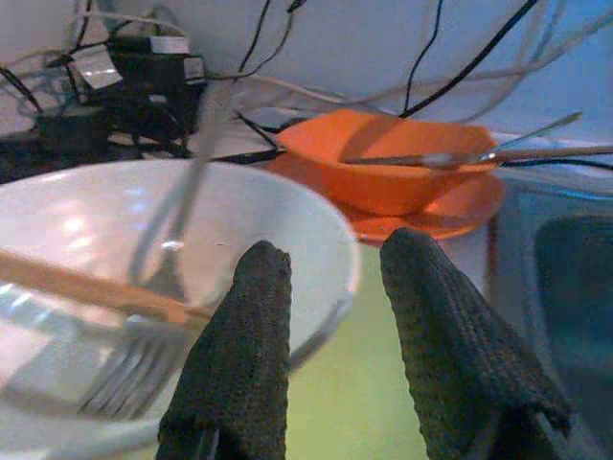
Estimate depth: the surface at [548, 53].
roughly 39.2 cm
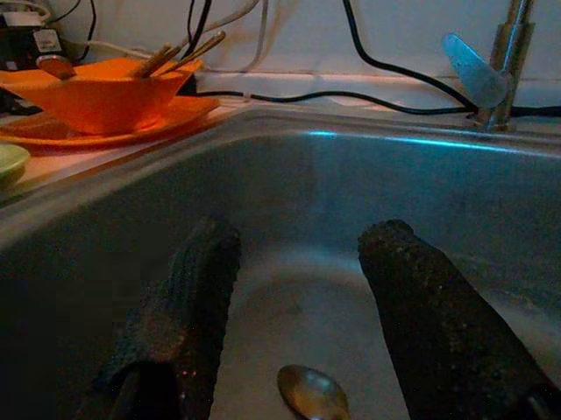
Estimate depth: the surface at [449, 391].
roughly 6.2 cm
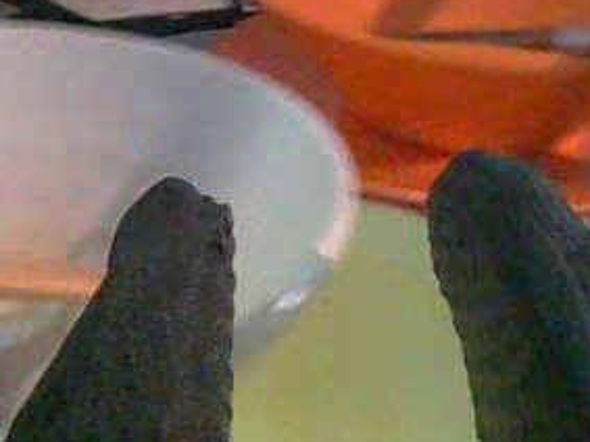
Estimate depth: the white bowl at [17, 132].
roughly 21.0 cm
